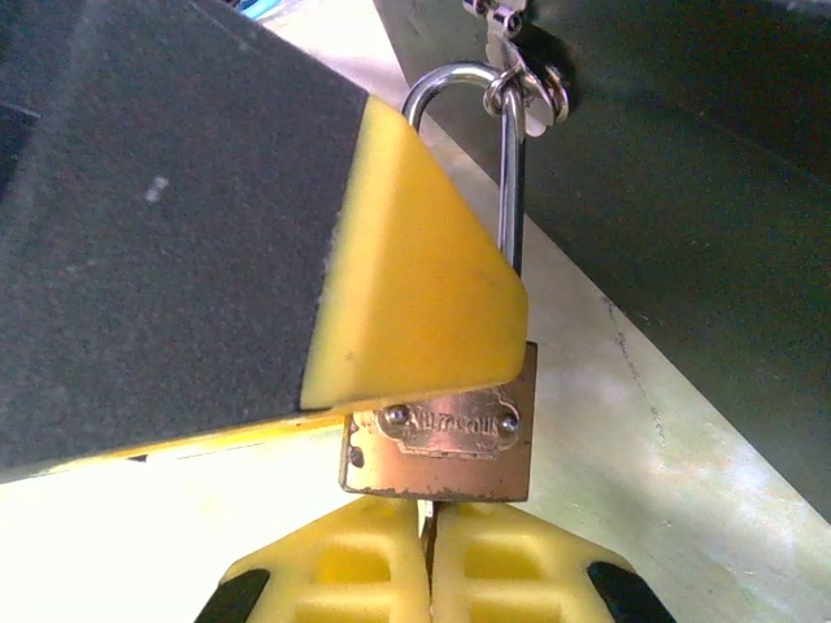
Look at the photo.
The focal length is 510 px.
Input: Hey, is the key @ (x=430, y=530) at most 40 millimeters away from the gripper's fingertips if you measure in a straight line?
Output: Yes
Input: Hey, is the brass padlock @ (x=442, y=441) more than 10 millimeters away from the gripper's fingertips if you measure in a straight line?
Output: Yes
